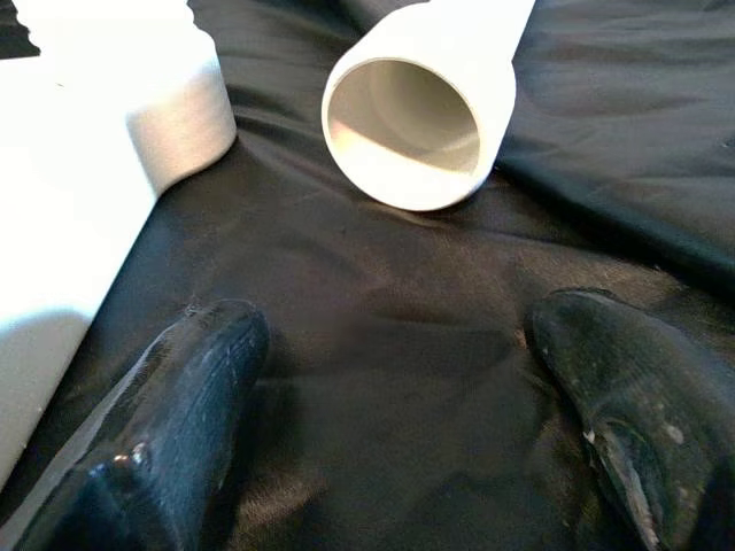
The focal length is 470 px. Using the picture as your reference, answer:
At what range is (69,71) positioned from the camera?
4.81 inches

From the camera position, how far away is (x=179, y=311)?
118mm

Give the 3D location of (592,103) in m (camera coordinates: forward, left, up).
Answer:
(0.176, -0.085, 0.064)

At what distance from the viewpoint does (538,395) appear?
0.099 metres

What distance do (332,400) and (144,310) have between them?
0.055 meters

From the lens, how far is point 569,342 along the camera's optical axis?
86mm

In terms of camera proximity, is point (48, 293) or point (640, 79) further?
point (640, 79)

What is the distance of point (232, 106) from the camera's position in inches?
7.48

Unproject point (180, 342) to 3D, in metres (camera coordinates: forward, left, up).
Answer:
(0.074, 0.030, -0.012)

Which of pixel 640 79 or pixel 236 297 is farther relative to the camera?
pixel 640 79

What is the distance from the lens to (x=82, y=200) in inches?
4.45

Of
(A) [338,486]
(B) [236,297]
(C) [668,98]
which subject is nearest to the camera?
(A) [338,486]

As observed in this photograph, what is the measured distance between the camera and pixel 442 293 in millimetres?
119

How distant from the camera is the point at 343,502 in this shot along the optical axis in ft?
0.279

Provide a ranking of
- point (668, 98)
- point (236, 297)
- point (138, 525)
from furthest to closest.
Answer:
point (668, 98) → point (236, 297) → point (138, 525)

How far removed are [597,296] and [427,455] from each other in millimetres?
44

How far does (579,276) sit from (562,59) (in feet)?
0.421

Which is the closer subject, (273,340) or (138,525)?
(138,525)

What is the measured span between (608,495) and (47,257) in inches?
4.70

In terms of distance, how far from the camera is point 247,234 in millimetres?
140

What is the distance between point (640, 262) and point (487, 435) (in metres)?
0.064

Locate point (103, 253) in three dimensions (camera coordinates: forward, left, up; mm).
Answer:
(121, 70, 4)

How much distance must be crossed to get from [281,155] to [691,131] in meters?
0.140
